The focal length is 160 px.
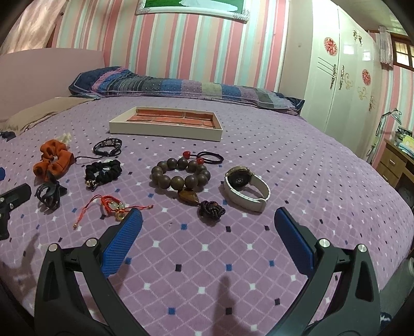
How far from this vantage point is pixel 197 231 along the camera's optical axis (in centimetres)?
17.6

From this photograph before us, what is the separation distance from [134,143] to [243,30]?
1.94m

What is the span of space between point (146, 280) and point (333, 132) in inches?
80.71

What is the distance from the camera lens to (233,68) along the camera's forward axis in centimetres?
162.8

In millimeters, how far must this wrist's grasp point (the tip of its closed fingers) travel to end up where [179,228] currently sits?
69

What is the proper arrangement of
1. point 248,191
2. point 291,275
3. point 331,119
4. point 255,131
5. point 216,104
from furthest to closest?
point 331,119
point 216,104
point 255,131
point 248,191
point 291,275

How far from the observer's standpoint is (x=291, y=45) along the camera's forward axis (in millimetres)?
1318

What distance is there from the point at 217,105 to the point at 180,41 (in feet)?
3.82

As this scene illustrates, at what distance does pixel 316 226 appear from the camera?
191 millimetres

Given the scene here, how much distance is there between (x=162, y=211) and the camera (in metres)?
0.19

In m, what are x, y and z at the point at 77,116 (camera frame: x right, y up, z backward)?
(-0.611, 0.228, -0.545)

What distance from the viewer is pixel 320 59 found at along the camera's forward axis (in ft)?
3.33

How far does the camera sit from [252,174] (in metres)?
0.25

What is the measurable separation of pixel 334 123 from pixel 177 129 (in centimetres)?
181.3

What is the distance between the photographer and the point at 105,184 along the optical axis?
215 millimetres

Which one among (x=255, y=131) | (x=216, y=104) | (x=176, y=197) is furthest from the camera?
(x=216, y=104)

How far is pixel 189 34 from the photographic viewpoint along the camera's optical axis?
1394 millimetres

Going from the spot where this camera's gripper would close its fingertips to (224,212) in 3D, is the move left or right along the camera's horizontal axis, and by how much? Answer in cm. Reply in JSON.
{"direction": "right", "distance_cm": 2.1}

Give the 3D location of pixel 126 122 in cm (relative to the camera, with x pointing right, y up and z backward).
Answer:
(-22.3, 11.7, -39.6)

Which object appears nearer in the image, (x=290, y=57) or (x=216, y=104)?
(x=216, y=104)

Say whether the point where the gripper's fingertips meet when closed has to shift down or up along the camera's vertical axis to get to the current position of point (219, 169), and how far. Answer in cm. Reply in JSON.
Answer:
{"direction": "up", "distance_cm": 2.7}

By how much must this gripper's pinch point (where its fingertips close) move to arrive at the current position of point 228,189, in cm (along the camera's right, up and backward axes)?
(3.1, 0.1, -10.3)

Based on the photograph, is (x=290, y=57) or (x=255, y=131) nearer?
(x=255, y=131)

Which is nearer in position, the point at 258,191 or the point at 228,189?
the point at 228,189

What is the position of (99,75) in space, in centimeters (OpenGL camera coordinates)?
(-105.7, 88.0, -112.7)

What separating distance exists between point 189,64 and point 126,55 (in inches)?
32.69

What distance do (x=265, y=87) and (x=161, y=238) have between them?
2.05 metres
